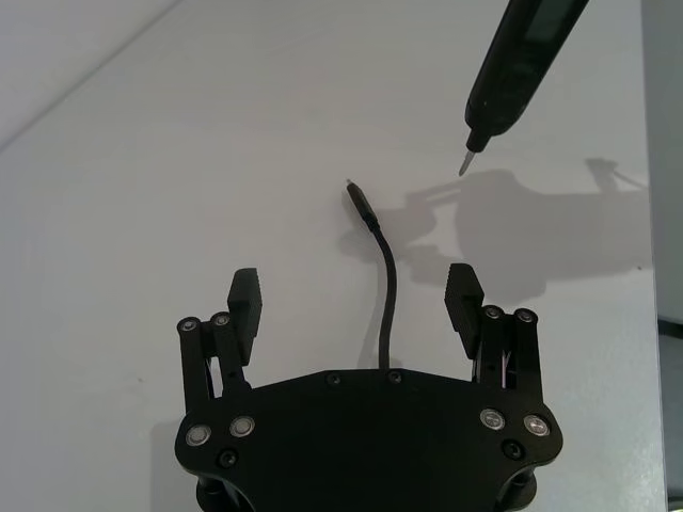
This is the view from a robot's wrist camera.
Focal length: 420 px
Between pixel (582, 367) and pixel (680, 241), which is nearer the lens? Pixel (582, 367).
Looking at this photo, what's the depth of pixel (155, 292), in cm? About 24.3 centimetres.
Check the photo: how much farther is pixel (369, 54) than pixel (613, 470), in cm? About 20.9 centimetres.
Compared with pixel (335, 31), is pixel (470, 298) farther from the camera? No.
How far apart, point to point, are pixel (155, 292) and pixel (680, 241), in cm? About 83.2 centimetres.
